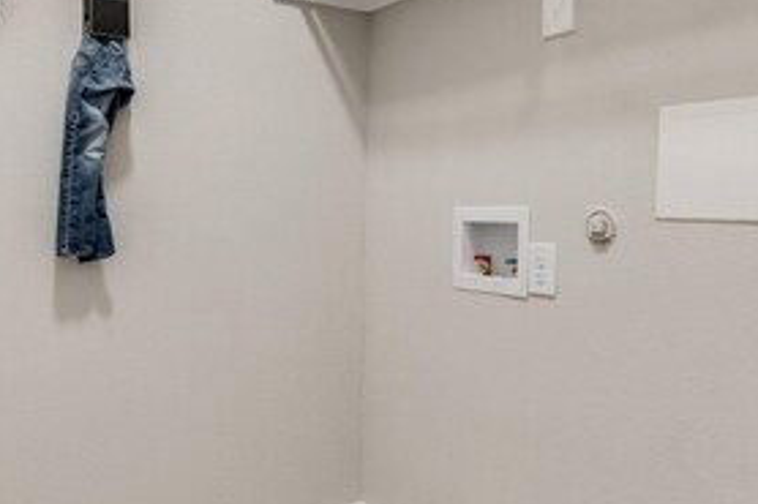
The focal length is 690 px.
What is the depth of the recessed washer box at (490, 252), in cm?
189.3
